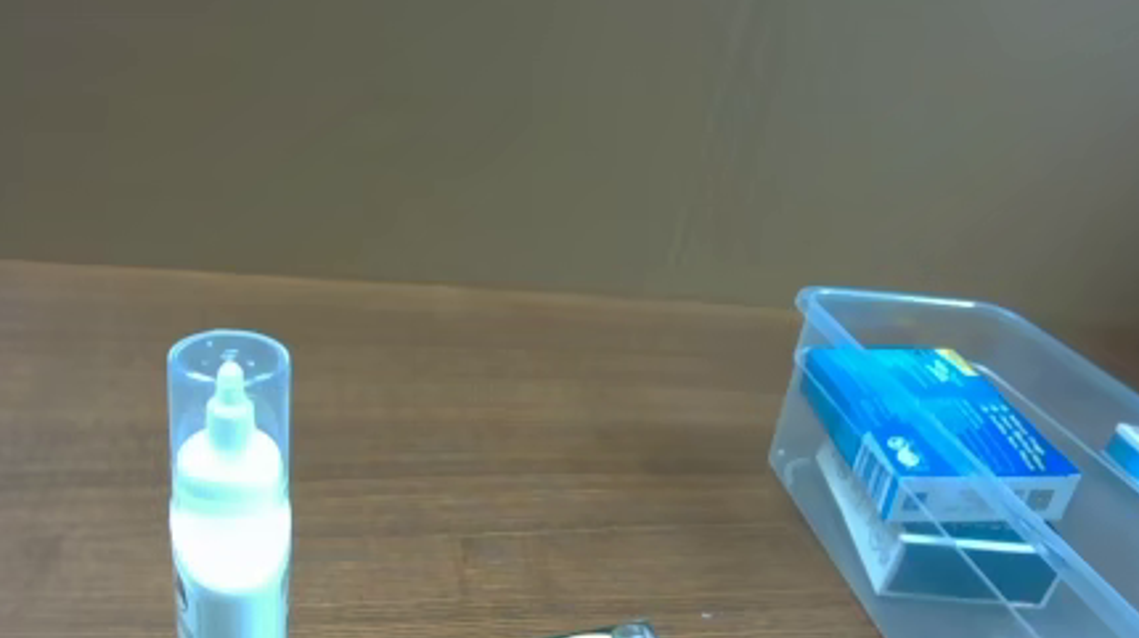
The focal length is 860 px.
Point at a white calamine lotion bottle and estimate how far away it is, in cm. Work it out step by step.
Position in the image: (229, 366)
Endpoints: (176, 566), (287, 566)
Apparent size = 287 - 176 = 111 px
Physical size ≈ 2.7 cm
Distance from the camera = focal length · physical size / apparent size = 860 · 2.7 / 111 = 20.9 cm
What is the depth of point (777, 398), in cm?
55.0
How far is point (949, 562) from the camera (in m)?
0.340
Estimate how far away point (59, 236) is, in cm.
55.5
